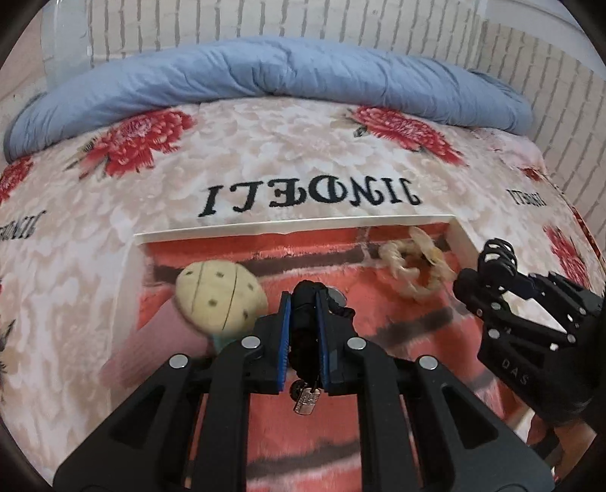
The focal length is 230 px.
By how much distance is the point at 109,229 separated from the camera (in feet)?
0.634

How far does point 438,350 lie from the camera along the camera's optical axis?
0.160 metres

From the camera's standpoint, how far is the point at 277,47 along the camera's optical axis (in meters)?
0.435

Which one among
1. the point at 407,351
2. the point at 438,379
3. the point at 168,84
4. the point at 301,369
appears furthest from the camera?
the point at 168,84

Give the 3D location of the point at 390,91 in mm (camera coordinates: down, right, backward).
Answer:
(-385, 225, -480)

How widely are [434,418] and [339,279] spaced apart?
156 millimetres

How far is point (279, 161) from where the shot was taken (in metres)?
0.297

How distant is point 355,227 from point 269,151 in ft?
0.590

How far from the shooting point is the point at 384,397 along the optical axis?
5.0 centimetres

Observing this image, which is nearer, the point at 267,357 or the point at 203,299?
the point at 267,357

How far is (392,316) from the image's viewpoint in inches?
7.03

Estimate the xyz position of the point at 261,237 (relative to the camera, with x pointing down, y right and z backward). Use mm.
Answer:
(-3, -34, -191)

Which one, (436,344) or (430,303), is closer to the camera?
(436,344)

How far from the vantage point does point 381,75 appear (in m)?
0.471

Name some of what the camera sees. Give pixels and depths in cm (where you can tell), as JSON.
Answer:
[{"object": "small metal tag", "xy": [306, 402]}, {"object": "cream spotted clip", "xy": [220, 301], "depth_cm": 12.8}, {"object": "floral bed", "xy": [265, 159], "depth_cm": 29.8}, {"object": "cream scrunchie", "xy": [413, 265]}]

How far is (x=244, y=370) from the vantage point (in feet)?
0.205

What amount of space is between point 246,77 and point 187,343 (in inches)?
20.68

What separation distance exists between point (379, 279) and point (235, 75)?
1.647ft
